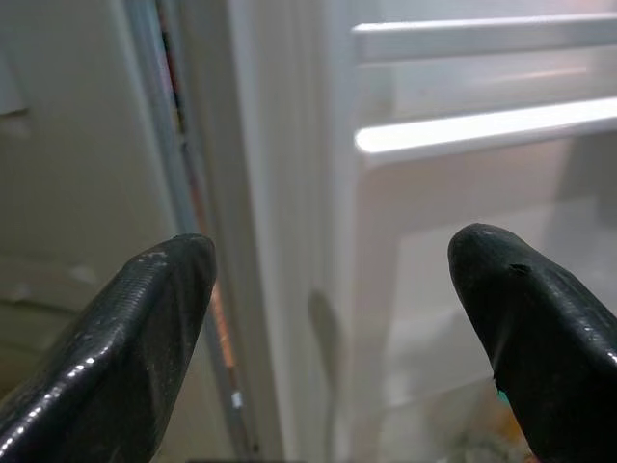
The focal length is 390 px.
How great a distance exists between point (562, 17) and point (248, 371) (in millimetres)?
305

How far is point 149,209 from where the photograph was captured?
25.2 cm

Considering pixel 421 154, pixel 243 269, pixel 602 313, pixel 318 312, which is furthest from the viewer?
pixel 243 269

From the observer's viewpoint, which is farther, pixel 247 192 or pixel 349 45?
pixel 247 192

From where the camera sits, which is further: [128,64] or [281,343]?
[281,343]

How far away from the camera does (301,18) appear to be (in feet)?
0.483

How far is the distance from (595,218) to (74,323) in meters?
0.405

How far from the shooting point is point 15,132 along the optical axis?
243 millimetres

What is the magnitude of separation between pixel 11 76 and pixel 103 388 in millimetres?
244

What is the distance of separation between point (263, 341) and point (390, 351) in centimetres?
10.8

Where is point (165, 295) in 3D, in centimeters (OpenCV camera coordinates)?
(-2.6, 1.2, 6.9)

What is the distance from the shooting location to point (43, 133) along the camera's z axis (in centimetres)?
23.9

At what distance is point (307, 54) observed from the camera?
0.152 metres

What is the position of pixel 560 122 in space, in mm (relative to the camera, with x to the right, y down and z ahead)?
(134, -58, 207)

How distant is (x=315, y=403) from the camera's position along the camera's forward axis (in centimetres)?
27.0

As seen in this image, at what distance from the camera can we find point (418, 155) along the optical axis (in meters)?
0.185

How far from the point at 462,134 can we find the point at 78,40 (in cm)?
20.2

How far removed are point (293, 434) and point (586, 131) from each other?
0.990 ft

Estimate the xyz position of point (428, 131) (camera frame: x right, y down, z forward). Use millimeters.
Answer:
(57, -48, 188)

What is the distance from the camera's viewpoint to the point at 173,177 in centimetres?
23.9

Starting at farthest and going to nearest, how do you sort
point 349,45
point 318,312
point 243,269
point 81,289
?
point 81,289 → point 243,269 → point 318,312 → point 349,45

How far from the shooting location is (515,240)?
0.278 feet

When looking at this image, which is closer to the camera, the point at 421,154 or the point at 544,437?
the point at 544,437
